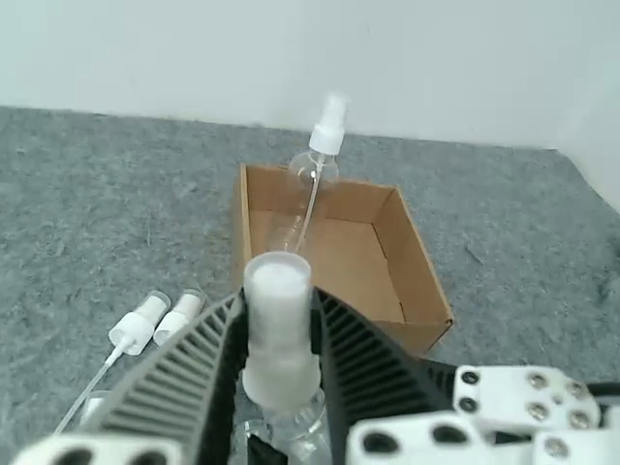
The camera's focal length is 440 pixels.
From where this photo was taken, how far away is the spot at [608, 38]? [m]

0.673 m.

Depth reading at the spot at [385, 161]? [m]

0.658 m.

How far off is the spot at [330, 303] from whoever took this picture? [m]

0.126 m.

